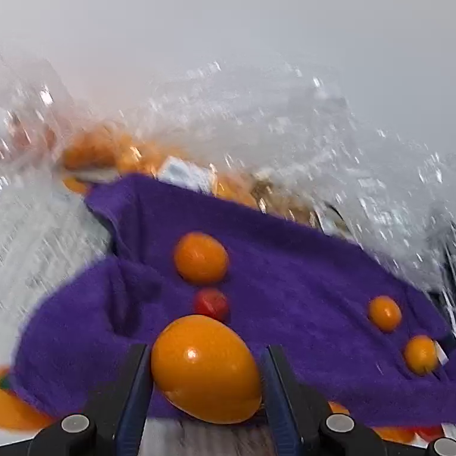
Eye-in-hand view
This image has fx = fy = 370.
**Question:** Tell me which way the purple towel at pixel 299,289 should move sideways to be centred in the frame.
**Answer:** left

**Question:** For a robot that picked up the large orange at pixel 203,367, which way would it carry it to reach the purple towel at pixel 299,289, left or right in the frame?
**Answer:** right

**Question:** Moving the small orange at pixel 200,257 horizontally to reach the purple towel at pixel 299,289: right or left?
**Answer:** right

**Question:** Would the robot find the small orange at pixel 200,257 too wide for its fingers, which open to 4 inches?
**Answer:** no

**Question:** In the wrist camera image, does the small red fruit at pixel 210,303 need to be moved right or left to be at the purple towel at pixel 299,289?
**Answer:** right

